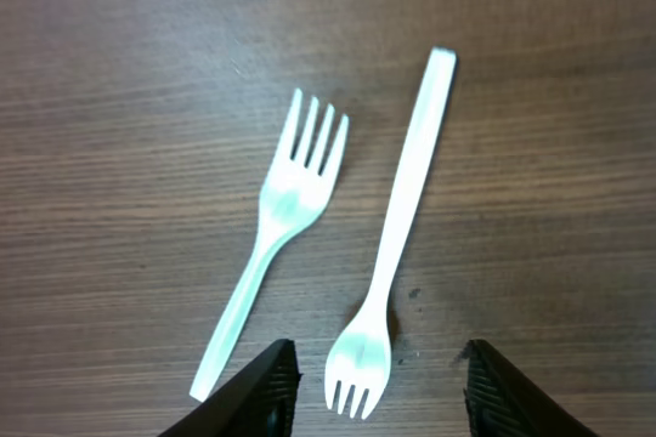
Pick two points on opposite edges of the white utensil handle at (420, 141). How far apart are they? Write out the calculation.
Real size ~ 10.3 cm
Endpoints: (375, 306), (445, 50)
Size in pixels = sqrt((445 - 375)**2 + (306 - 50)**2) = 265 px
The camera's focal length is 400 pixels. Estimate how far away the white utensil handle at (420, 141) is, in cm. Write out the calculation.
Distance from the camera = focal length * real size / size in pixels = 400 * 10.3 / 265 = 15.5 cm
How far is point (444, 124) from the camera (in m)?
0.149
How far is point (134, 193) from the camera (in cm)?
17.5
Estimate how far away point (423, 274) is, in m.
0.167
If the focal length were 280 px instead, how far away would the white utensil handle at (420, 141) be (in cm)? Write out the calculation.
Distance from the camera = focal length * real size / size in pixels = 280 * 10.3 / 265 = 10.9 cm
